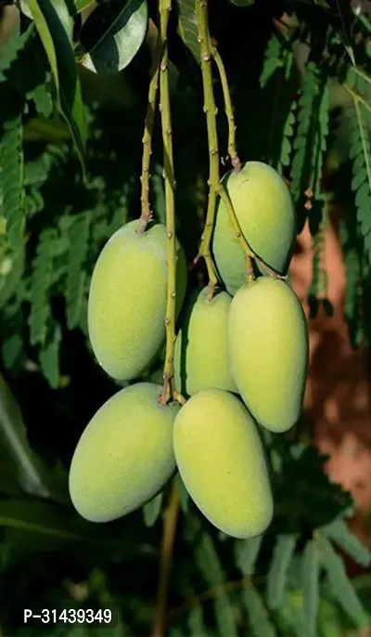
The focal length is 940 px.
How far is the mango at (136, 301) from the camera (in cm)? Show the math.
Edges: (154, 223), (123, 381)
Physical size ≈ 8.1 cm
Size in pixels = sqrt((154 - 123)^2 + (381 - 223)^2) = 161 px
Distance = focal length * physical size / size in pixels = 940 * 8.1 / 161 = 47.3 cm
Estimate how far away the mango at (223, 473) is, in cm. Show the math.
Edges: (205, 390), (242, 539)
Physical size ≈ 7.4 cm
Size in pixels = sqrt((242 - 205)^2 + (539 - 390)^2) = 154 px
Distance = focal length * physical size / size in pixels = 940 * 7.4 / 154 = 45.2 cm
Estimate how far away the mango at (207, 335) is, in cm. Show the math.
Edges: (205, 287), (211, 389)
Physical size ≈ 5.2 cm
Size in pixels = sqrt((211 - 205)^2 + (389 - 287)^2) = 102 px
Distance = focal length * physical size / size in pixels = 940 * 5.2 / 102 = 47.9 cm
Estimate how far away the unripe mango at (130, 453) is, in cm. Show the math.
Edges: (171, 403), (82, 517)
Physical size ≈ 7.3 cm
Size in pixels = sqrt((171 - 82)^2 + (517 - 403)^2) = 145 px
Distance = focal length * physical size / size in pixels = 940 * 7.3 / 145 = 47.3 cm
